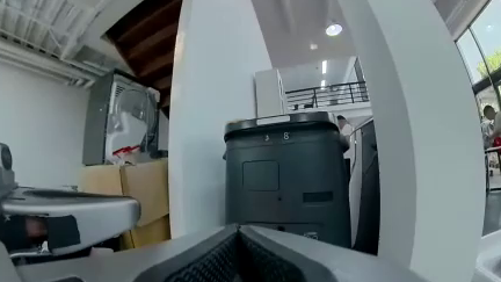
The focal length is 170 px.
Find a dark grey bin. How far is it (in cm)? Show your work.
Pixel: (288, 175)
Edges: (225, 177), (348, 177)
Size in pixels = 348 - 225 = 123 px
Real size: about 54.3 cm
Distance = focal length * real size / size in pixels = 170 * 54.3 / 123 = 75.0 cm
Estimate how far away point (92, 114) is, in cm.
148.0
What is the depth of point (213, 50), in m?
1.223
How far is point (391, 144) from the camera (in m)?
0.399
